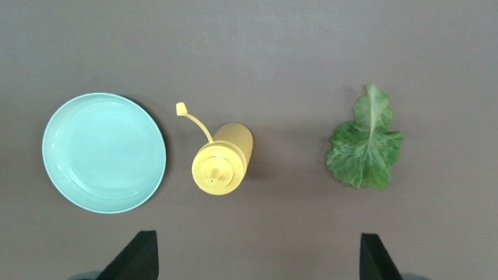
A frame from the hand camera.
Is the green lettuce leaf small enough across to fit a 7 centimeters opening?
no
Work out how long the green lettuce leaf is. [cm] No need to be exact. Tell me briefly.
Around 16 centimeters, longest side.
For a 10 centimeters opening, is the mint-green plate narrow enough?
no
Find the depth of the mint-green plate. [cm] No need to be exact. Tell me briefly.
Around 56 centimeters.
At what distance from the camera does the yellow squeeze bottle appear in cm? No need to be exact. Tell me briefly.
Close to 39 centimeters.
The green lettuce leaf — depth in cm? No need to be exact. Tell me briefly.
55 centimeters or so.
